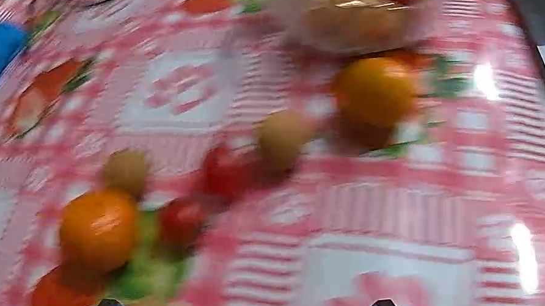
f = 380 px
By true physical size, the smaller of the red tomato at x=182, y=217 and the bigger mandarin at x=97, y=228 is the red tomato.
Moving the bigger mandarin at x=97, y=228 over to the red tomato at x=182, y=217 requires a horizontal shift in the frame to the right.
